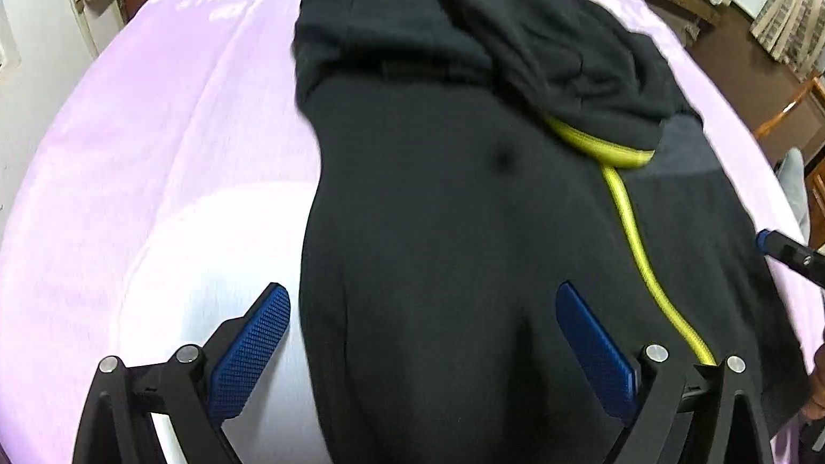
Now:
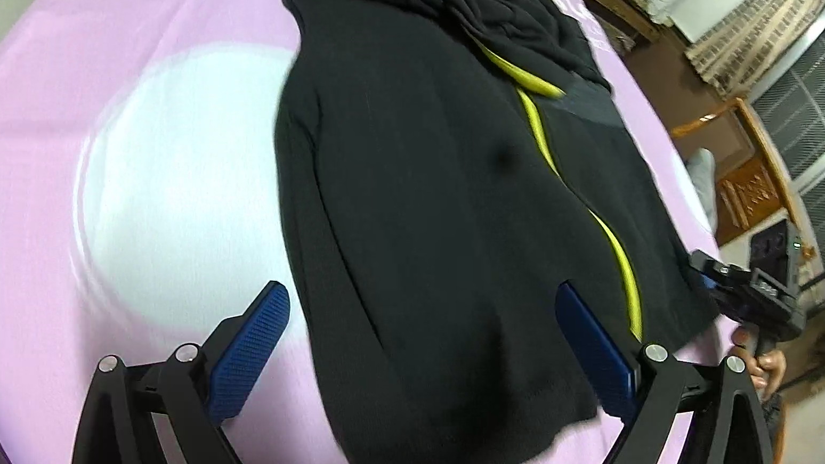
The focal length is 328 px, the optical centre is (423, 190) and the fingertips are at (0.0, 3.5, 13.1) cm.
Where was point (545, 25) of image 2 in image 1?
[620, 66]
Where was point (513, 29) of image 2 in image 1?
[585, 84]
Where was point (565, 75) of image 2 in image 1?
[654, 131]
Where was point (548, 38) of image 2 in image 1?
[627, 86]
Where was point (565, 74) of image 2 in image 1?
[653, 130]
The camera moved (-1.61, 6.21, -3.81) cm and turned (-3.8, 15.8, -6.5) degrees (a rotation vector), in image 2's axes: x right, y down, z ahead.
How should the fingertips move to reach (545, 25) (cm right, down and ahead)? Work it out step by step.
Same point in image 1: (620, 66)
Lens distortion: too large to triangulate
Depth by eye ≈ 26.9 cm
Right of the camera ≈ 11.6 cm
Down from the camera ≈ -15.7 cm
From the fingertips = (right, down, depth) - fingertips = (11.6, -15.7, 26.9) - (0.0, 3.5, 13.1) = (11.6, -19.2, 13.8) cm
Would the fingertips close on that exact spot? no
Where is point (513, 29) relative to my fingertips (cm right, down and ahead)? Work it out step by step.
Same point in image 1: (585, 84)
Lens distortion: too large to triangulate
Depth by eye ≈ 23.9 cm
Right of the camera ≈ 7.4 cm
Down from the camera ≈ -13.3 cm
From the fingertips = (right, down, depth) - fingertips = (7.4, -13.3, 23.9) - (0.0, 3.5, 13.1) = (7.4, -16.8, 10.8) cm
Would the fingertips close on that exact spot? no
